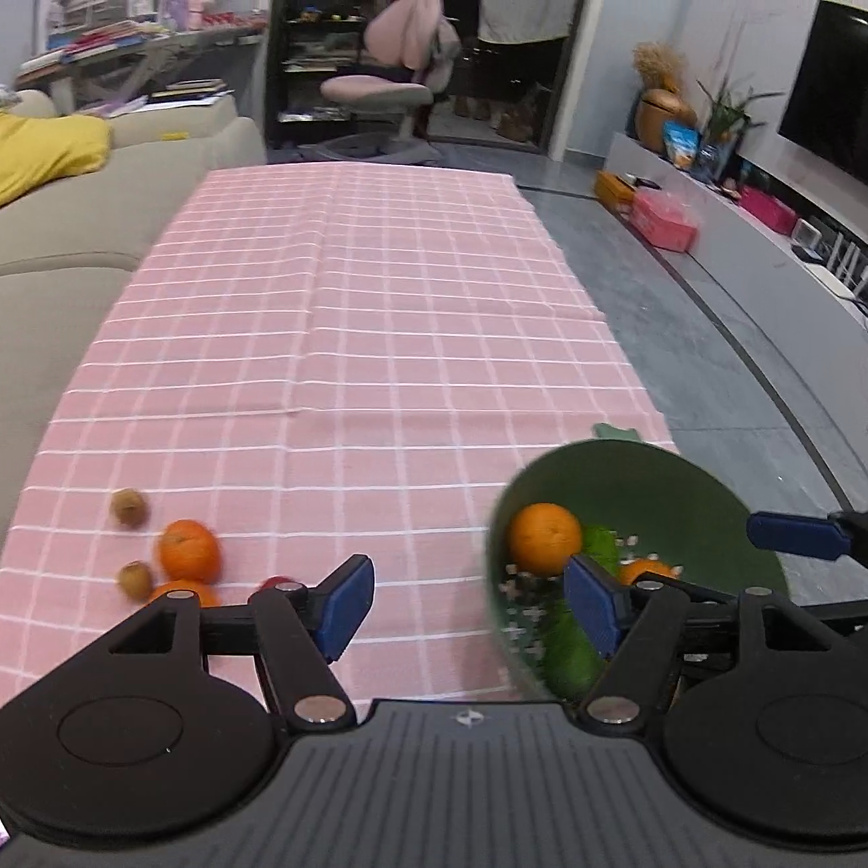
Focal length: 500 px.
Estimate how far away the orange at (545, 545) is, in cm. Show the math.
True size ≈ 4.3 cm
Opposite edges: (545, 503), (545, 575)
Size in the image = 575 - 503 = 72 px
Distance = focal length · true size / size in the image = 500 · 4.3 / 72 = 29.9 cm
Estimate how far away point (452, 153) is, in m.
2.399
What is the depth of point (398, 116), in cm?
190.1
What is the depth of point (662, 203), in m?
1.792
